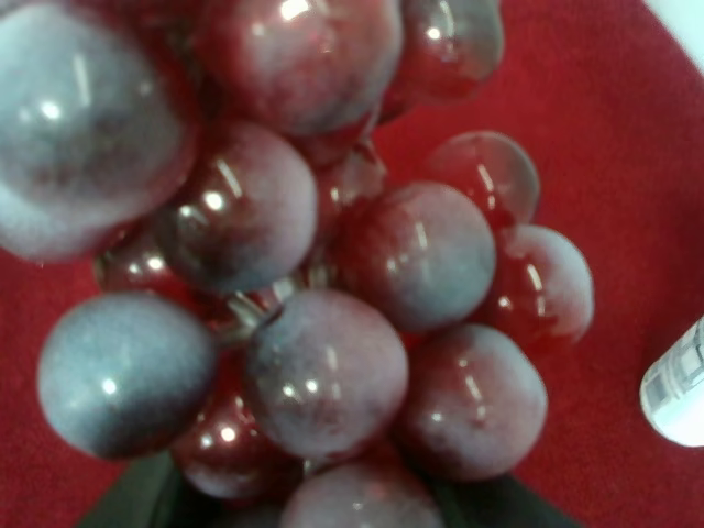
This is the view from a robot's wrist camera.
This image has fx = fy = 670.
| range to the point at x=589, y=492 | 34.4 cm |
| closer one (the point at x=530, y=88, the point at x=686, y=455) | The point at x=686, y=455 |
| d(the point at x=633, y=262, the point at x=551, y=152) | 9.1 cm |
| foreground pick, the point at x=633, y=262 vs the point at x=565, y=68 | The point at x=633, y=262 |
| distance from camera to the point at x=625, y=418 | 36.1 cm |
